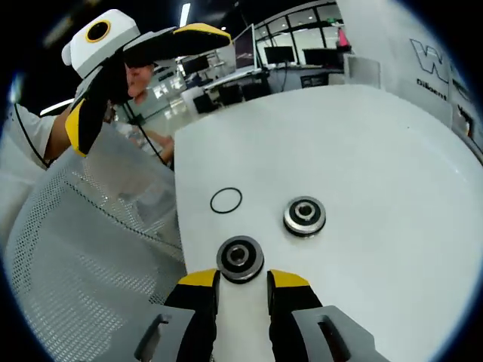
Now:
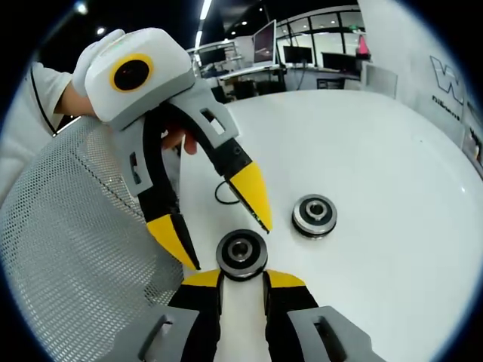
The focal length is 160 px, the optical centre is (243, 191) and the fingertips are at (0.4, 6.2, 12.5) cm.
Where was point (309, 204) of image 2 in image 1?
[298, 206]
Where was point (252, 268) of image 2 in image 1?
[250, 271]
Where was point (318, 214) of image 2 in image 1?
[307, 215]
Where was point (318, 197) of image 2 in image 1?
[306, 199]
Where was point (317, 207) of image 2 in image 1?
[305, 208]
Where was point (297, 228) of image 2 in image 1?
[288, 229]
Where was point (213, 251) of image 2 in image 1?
[214, 258]
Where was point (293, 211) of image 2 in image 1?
[284, 214]
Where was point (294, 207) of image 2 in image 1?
[284, 210]
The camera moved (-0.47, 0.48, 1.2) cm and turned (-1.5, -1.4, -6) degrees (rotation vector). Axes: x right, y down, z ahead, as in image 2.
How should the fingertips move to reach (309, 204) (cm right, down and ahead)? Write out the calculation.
In image 1: (298, 206)
Lens distortion: small
With the camera's turn undone = (298, 206) rotated by (1.5, 1.4, 6) degrees = (301, 208)
Shift in x = 301 − 309 = -8 px, too small to triangulate
Depth by eye ≈ 13.4 cm
Right of the camera ≈ 5.9 cm
Down from the camera ≈ 1.2 cm
Offset = (right, down, depth) − fingertips = (5.9, 1.2, 13.4) − (0.4, 6.2, 12.5) = (5.5, -5.0, 0.9) cm
Between the fingers? no
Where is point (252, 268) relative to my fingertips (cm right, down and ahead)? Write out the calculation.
In image 1: (250, 271)
Lens distortion: small
With the camera's turn undone = (250, 271) rotated by (1.5, 1.4, 6) degrees = (246, 266)
Shift in x = 246 − 252 = -6 px, too small to triangulate
Depth by eye ≈ 11.0 cm
Right of the camera ≈ 0.6 cm
Down from the camera ≈ 5.8 cm
Offset = (right, down, depth) − fingertips = (0.6, 5.8, 11.0) − (0.4, 6.2, 12.5) = (0.2, -0.4, -1.5) cm
Between the fingers? yes
